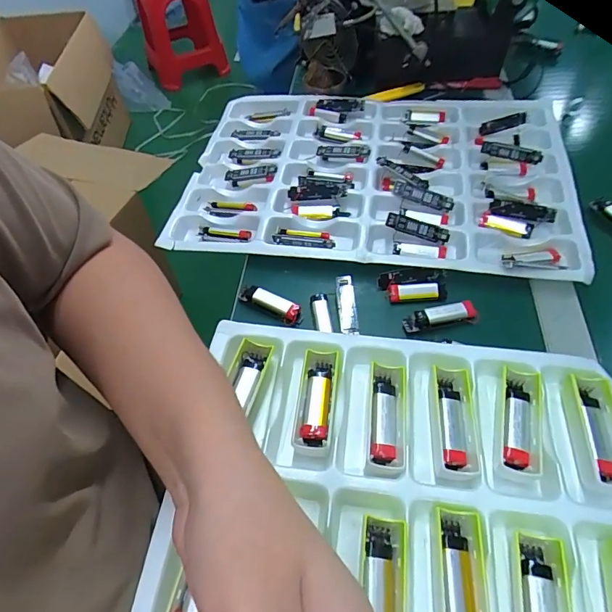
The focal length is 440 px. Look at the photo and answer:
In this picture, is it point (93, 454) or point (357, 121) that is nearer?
point (93, 454)

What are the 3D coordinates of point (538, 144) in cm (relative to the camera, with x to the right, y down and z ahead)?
(30.3, -21.0, 56.8)

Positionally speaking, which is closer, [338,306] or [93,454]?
[93,454]

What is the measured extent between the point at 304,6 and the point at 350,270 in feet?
1.51

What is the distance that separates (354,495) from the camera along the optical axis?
0.29 m

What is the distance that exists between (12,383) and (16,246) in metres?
0.08

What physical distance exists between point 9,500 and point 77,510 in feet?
0.19

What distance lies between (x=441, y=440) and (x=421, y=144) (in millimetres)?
420

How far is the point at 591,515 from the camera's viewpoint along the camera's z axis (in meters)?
0.28

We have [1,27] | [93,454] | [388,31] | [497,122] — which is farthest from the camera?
[1,27]

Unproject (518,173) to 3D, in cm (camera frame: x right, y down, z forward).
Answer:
(26.8, -16.7, 54.9)

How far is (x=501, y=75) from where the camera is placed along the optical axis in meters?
0.67

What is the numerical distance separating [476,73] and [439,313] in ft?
1.56

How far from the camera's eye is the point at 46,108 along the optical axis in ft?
5.12

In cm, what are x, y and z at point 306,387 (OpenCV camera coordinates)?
(0.0, 6.4, 34.0)

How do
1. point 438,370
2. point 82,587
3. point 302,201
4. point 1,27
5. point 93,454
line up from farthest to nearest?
1. point 1,27
2. point 302,201
3. point 438,370
4. point 93,454
5. point 82,587

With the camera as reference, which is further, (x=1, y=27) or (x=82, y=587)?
(x=1, y=27)

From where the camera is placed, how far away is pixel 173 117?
2.28 metres

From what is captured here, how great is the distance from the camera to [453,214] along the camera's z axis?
1.620 feet

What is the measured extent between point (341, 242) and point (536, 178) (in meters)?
0.25

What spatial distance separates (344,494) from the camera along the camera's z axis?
0.968ft

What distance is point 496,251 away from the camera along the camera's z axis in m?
0.47

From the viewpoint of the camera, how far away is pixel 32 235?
0.26m
